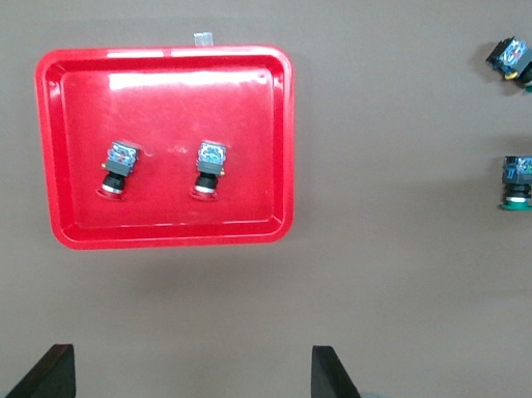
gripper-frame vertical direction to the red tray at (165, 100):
up
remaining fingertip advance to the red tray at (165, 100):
39.6 cm
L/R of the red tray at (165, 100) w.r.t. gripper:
left
